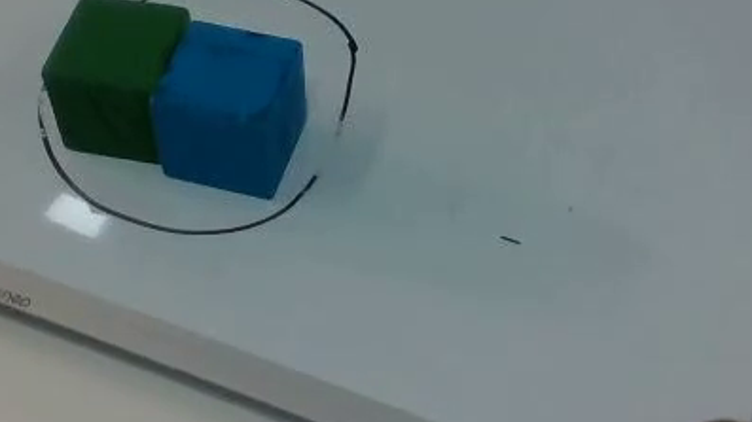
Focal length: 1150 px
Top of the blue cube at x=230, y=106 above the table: 56 millimetres.
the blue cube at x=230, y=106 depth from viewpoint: 457 millimetres.
